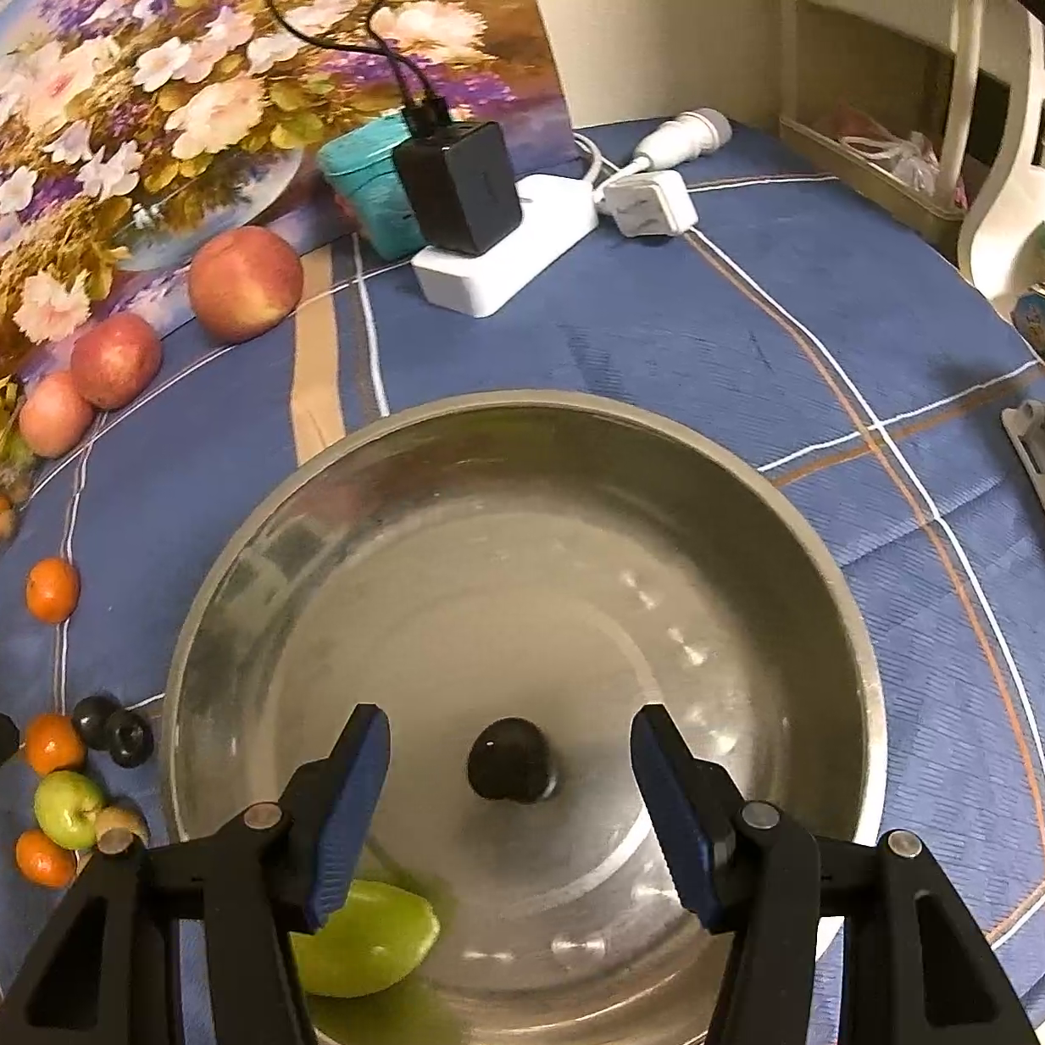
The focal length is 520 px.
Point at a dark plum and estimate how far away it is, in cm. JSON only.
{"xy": [509, 759], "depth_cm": 14.0}
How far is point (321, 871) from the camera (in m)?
0.066
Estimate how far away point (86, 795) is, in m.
0.161
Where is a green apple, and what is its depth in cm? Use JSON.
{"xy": [374, 942], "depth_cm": 11.8}
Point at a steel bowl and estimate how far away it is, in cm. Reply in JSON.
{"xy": [806, 560], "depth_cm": 13.2}
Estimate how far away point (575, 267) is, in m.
0.244
